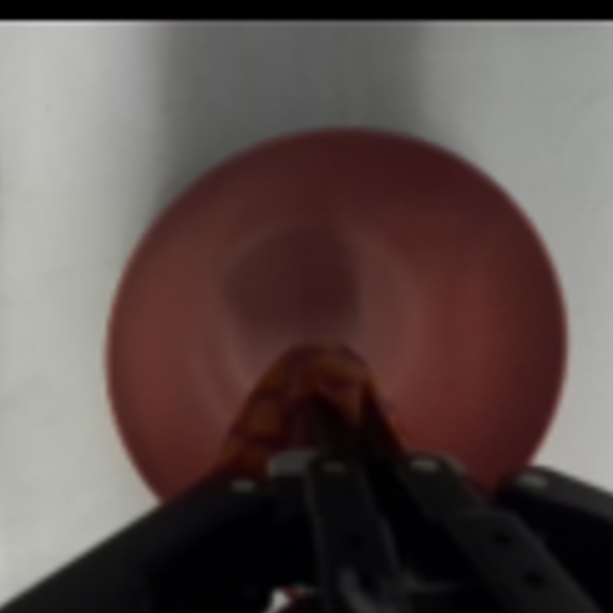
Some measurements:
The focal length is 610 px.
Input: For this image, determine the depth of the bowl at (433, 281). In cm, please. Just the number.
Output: 28.3
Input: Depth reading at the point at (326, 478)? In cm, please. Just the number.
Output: 10.6
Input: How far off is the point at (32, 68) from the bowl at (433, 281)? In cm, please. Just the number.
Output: 19.9
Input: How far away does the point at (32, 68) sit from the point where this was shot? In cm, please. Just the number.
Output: 26.1
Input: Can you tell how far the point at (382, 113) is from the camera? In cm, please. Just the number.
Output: 28.1
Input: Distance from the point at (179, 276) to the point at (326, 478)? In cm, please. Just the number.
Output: 16.2
